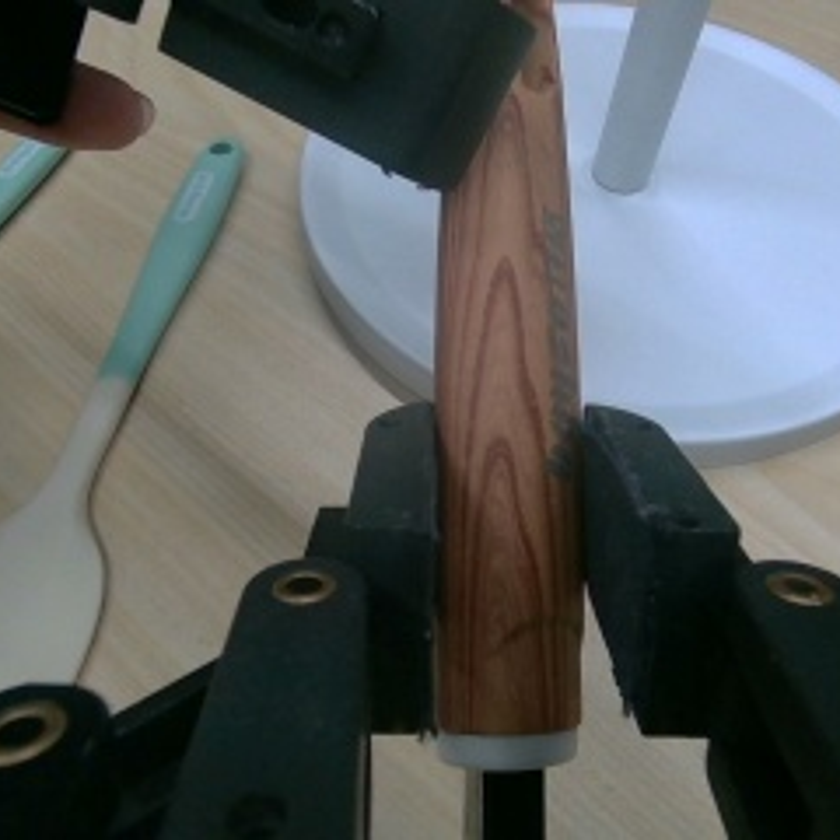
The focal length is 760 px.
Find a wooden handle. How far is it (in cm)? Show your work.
Position in the image: (509, 313)
Opposite edges: (435, 370), (575, 368)
Apparent size = sqrt((575 - 435)^2 + (370 - 368)^2) = 140 px
Actual size: about 1.6 cm
Distance from the camera = focal length * actual size / apparent size = 760 * 1.6 / 140 = 8.7 cm
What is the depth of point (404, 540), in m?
0.071
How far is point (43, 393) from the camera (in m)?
0.208
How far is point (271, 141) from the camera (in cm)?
27.1
